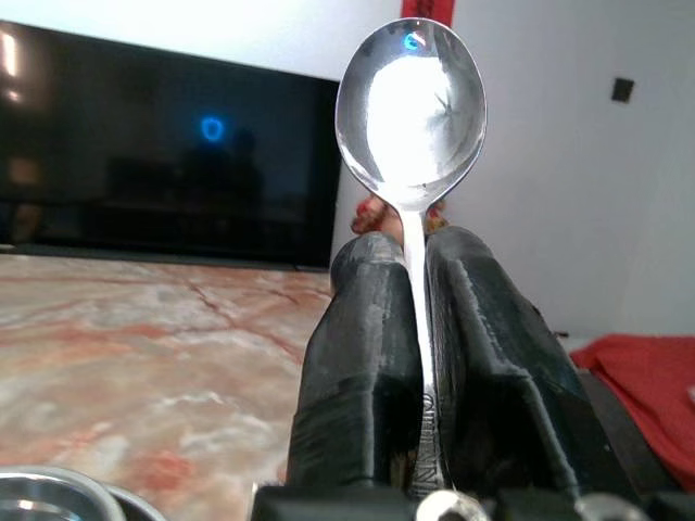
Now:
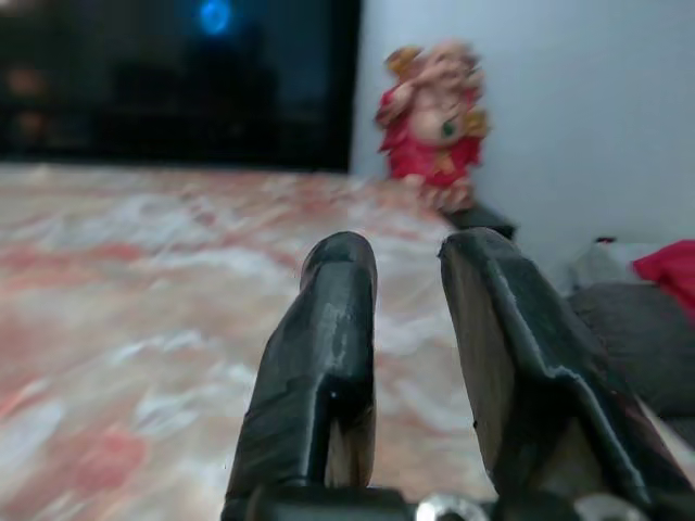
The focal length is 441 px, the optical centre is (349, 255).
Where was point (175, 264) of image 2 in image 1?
[192, 342]
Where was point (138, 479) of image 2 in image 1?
[188, 483]
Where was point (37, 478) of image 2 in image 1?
[120, 480]
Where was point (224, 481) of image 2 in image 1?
[249, 487]
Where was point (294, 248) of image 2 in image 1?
[287, 332]
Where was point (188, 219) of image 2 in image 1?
[197, 306]
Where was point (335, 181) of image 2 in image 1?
[316, 279]
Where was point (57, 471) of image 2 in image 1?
[132, 477]
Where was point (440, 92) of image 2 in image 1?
hidden
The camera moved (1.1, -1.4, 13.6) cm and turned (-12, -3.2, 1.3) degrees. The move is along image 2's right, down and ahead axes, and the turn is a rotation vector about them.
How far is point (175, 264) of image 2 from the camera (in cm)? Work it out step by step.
Same point in image 1: (192, 342)
Lens distortion: small
With the camera's turn undone = (192, 342) rotated by (12, 3.2, -1.3) degrees = (223, 251)
Shift in x = 223 − 175 = 48 px
Pixels from centre = 223 − 349 = -126 px
Depth = (focal length × move right − pixels from centre × move ahead) ÷ shift = (441 × 1.1 − (-126) × 13.6) ÷ 48 = (485.1 − (-1713.6)) ÷ 48 = 2198.7 ÷ 48 = 45.8 cm
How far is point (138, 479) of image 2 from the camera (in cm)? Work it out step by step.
Same point in image 1: (188, 483)
Lens distortion: small
With the camera's turn undone = (188, 483) rotated by (12, 3.2, -1.3) degrees = (231, 376)
Shift in y = 376 − 479 = -103 px
Pixels from centre = 376 − 255 = 121 px
Depth = (focal length × move down − pixels from centre × move ahead) ÷ shift = (441 × (-1.4) − 121 × 13.6) ÷ (-103) = (-617.4 − 1645.6) ÷ (-103) = -2263 ÷ (-103) = 22.0 cm
